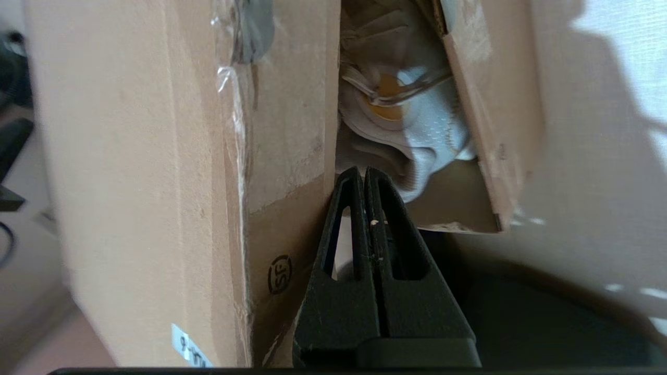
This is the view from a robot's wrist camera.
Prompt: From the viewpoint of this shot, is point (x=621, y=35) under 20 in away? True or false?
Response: True.

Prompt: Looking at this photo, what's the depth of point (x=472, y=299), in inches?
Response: ~15.1 in.

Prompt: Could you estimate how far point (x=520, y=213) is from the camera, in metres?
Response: ~0.346 m.

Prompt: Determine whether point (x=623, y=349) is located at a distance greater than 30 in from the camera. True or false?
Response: False.

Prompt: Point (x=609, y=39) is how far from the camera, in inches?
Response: ~8.3 in.

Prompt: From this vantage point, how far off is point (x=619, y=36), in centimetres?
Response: ~20.7 cm.

